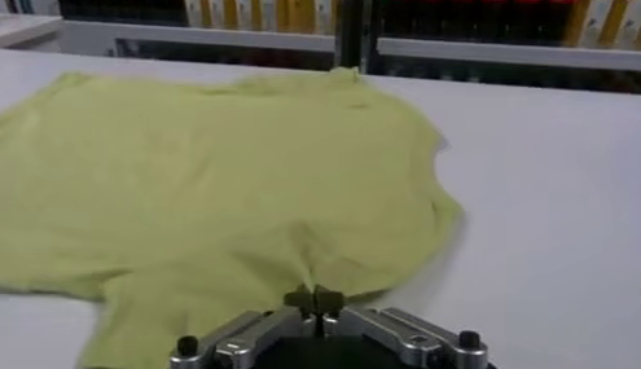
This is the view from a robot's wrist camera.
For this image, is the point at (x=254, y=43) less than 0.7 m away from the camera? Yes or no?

no

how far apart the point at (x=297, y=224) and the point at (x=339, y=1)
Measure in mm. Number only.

813

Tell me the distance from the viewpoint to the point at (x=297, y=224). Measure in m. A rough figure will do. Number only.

0.33

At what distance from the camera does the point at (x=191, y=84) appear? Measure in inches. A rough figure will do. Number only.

23

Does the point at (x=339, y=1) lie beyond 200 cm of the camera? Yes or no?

no

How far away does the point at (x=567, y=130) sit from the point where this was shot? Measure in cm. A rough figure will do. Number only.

50

